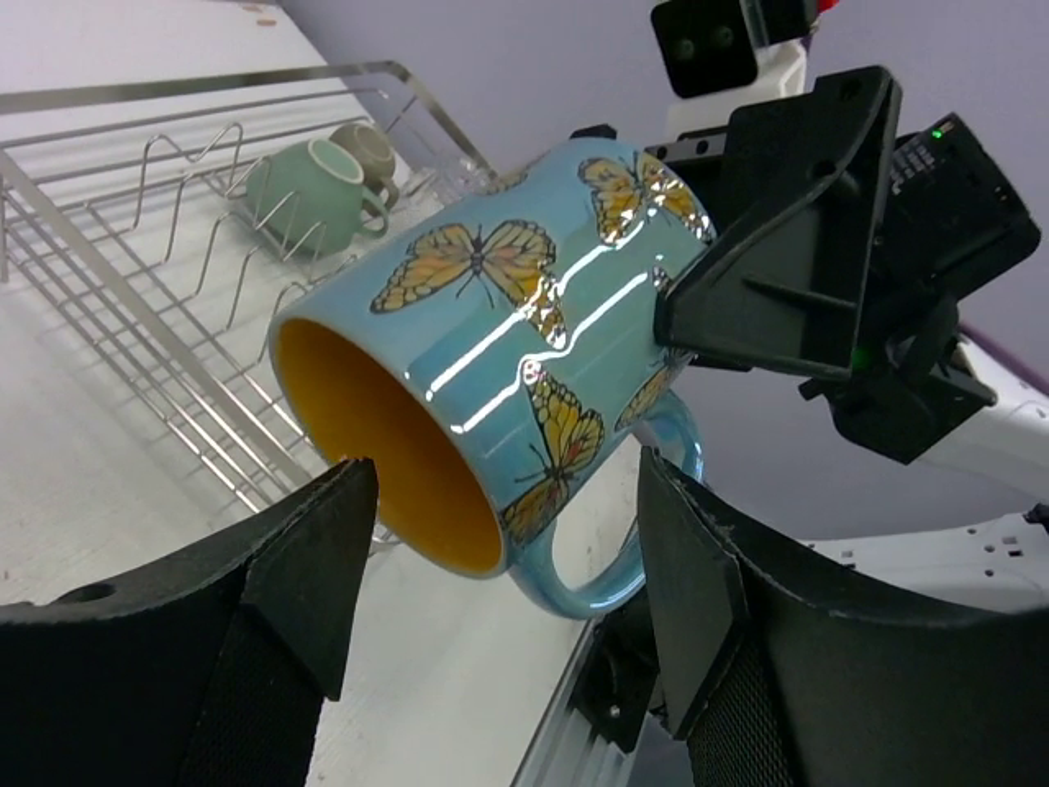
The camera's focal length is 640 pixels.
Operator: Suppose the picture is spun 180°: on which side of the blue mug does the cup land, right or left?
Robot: Right.
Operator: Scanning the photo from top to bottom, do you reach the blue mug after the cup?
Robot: Yes.
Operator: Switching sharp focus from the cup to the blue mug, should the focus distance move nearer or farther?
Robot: Nearer.
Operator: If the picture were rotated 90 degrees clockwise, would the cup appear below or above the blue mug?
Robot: Above.
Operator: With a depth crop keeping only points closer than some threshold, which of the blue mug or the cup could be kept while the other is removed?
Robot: The blue mug.
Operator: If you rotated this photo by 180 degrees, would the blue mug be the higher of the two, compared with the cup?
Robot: Yes.
